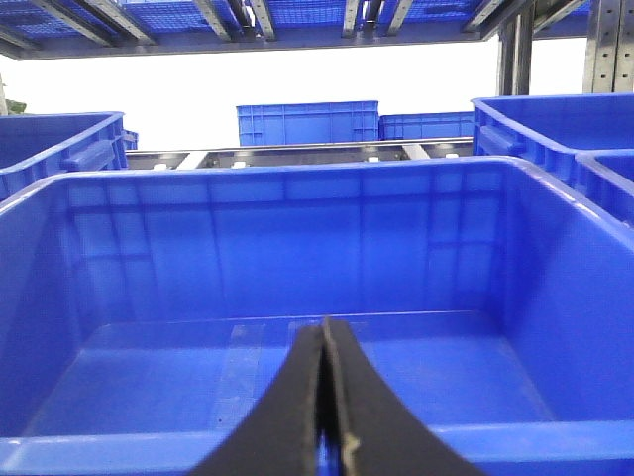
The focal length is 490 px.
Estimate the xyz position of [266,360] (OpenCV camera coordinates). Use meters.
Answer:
(-0.043, 0.123, 0.449)

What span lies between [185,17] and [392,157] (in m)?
1.171

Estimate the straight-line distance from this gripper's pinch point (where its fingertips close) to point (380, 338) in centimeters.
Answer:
36.5

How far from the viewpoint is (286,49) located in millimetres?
2081

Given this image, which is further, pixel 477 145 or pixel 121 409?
pixel 477 145

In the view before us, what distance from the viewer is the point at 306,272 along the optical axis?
48.1 centimetres

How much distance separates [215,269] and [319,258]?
0.103m

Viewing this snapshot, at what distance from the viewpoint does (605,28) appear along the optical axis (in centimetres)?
129.1

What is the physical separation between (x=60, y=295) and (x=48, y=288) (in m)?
0.022

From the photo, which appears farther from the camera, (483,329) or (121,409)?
(483,329)

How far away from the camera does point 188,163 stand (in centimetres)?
104.5

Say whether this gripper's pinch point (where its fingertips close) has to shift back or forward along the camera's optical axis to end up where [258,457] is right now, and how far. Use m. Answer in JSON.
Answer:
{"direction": "back", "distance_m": 0.052}

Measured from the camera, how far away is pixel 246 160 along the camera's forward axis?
113.2 centimetres

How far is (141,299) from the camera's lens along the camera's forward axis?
19.39 inches

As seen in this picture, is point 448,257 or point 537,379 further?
point 448,257

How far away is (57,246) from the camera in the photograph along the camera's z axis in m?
0.436

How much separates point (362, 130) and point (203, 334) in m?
1.145

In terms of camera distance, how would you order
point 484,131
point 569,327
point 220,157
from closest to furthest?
1. point 569,327
2. point 484,131
3. point 220,157

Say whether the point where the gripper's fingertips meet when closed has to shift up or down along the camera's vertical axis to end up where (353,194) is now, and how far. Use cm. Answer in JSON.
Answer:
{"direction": "up", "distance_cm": 6.1}

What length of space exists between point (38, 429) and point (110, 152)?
416 millimetres

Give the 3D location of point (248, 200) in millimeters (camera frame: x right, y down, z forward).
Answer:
(-61, -24, 450)

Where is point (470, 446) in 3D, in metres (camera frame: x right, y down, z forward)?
(0.053, 0.075, 0.168)

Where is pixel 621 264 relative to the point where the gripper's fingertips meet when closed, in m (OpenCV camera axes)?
(0.176, -0.010, 0.169)

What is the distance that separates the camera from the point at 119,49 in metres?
2.071

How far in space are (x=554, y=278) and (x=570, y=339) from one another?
0.151 ft

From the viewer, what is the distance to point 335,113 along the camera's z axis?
1511 mm

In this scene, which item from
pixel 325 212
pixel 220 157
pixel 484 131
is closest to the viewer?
pixel 325 212
